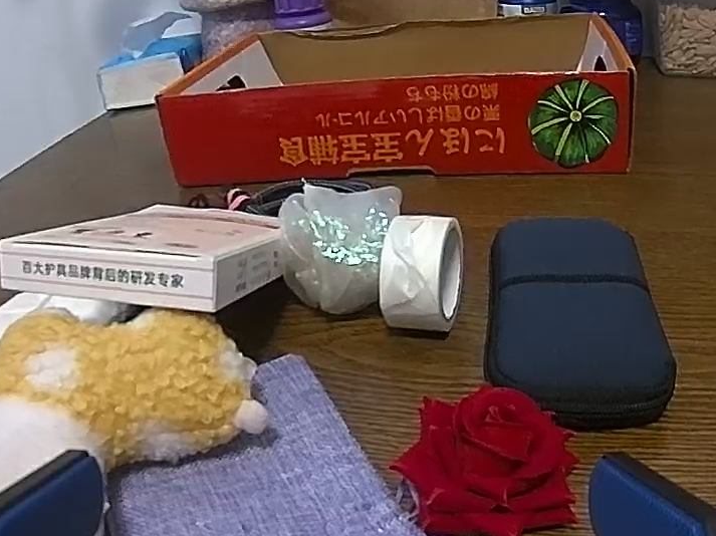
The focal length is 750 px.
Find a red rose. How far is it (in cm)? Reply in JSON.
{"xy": [488, 466], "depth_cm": 22.3}
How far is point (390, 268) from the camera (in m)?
0.317
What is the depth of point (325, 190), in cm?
34.8
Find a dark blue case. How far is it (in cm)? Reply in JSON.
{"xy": [572, 329], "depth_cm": 28.5}
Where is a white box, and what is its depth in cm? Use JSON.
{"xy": [171, 257], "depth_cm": 27.1}
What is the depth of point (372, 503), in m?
0.244
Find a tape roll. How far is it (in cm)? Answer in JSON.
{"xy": [422, 261], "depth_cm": 31.2}
